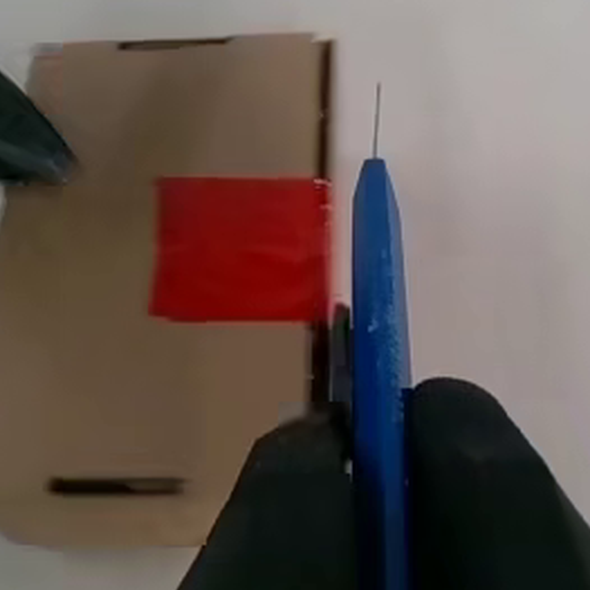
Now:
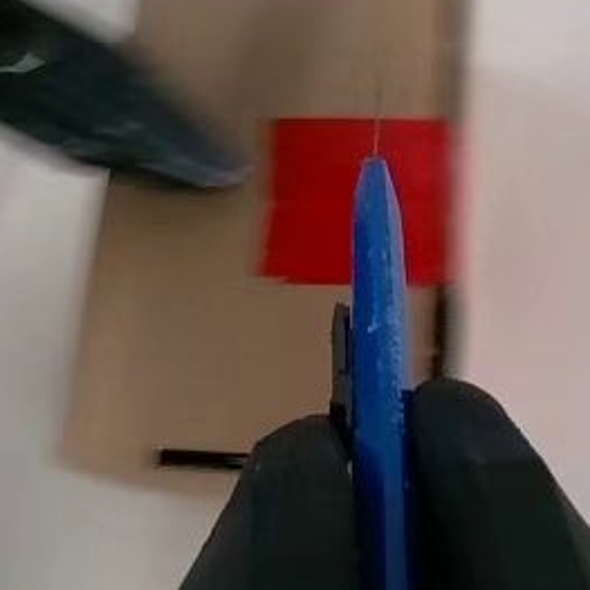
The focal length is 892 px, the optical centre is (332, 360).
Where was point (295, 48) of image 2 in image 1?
[181, 118]
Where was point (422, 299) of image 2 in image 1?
[304, 332]
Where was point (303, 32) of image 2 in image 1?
[189, 105]
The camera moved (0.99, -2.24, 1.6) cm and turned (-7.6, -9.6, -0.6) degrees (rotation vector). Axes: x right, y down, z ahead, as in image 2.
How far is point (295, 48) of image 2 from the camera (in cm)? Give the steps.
In image 1: (181, 118)
Lens distortion: small
Corrected for the turn = (181, 118) rotated by (7.6, 9.6, 0.6) degrees = (332, -11)
Shift in y = -11 - 48 = -59 px
Pixels from centre = -11 - 360 = -371 px
Depth = (focal length * move down - pixels from centre * move ahead) / shift = (892 * (-2.24) - (-371) * 1.6) / (-59) = (-1998.08 - (-593.6)) / (-59) = -1404.48 / (-59) = 23.8 cm
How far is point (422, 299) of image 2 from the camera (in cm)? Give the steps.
In image 1: (304, 332)
Lens distortion: small
Corrected for the turn = (304, 332) rotated by (7.6, 9.6, 0.6) degrees = (456, 212)
Shift in y = 212 - 299 = -87 px
Pixels from centre = 212 - 360 = -148 px
Depth = (focal length * move down - pixels from centre * move ahead) / shift = (892 * (-2.24) - (-148) * 1.6) / (-87) = (-1998.08 - (-236.8)) / (-87) = -1761.28 / (-87) = 20.2 cm
